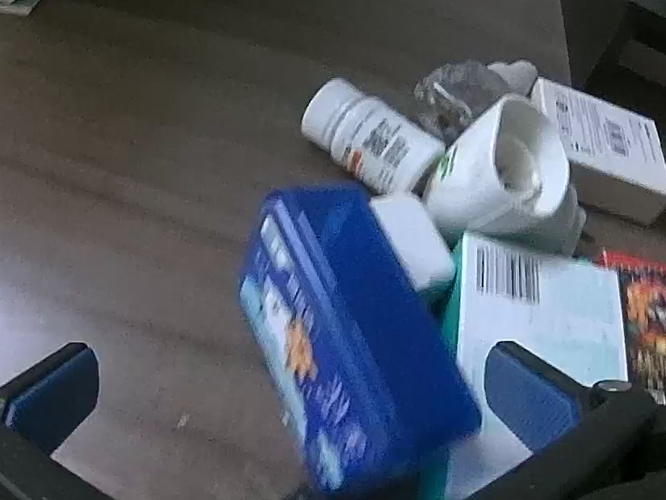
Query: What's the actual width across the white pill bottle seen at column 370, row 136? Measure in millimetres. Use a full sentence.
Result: The white pill bottle seen at column 370, row 136 is roughly 34 millimetres across.
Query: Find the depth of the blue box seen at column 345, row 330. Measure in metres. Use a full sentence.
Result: The depth of the blue box seen at column 345, row 330 is 0.157 metres.
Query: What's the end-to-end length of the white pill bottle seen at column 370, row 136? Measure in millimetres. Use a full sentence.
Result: A ruler laid along the white pill bottle seen at column 370, row 136 would read about 60 millimetres.
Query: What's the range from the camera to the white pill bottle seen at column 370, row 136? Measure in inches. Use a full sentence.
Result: In camera coordinates, the white pill bottle seen at column 370, row 136 has a depth of 9.8 inches.
